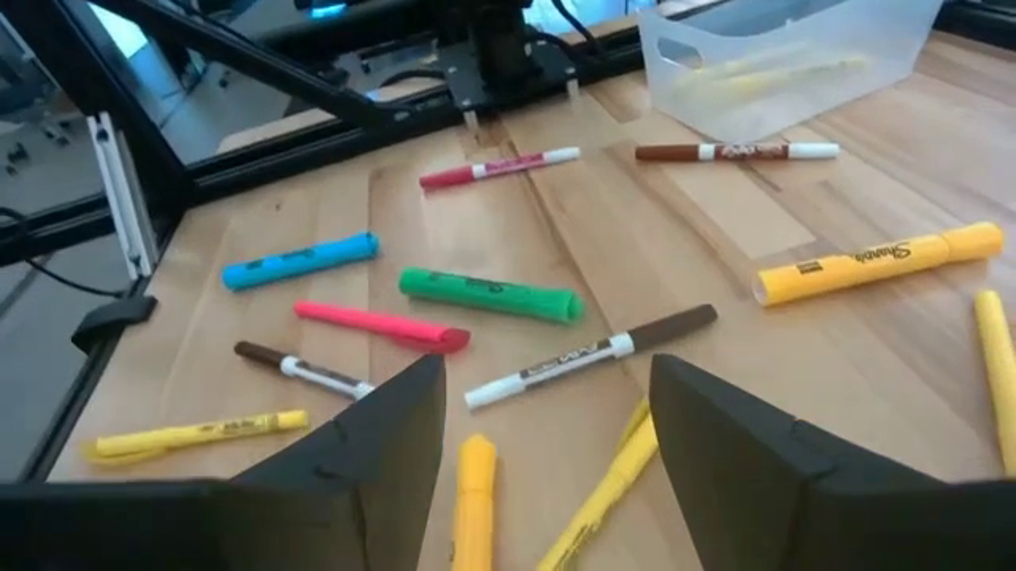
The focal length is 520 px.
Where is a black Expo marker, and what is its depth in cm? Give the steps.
Location: (686, 322)
Endpoints: (465, 400), (715, 311)
Size in pixels = √((715 - 465)² + (400 - 311)²) = 265 px
Actual size ≈ 13.6 cm
Depth = focal length × actual size / size in pixels = 520 × 13.6 / 265 = 26.7 cm
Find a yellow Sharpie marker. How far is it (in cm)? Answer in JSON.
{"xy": [124, 449], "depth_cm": 28.3}
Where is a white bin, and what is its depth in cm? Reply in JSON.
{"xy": [759, 62], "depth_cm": 35.8}
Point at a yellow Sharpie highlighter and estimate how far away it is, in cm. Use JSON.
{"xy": [785, 284], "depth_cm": 26.0}
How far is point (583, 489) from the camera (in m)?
0.220
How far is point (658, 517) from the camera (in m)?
0.205
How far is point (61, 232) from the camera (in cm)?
50.9
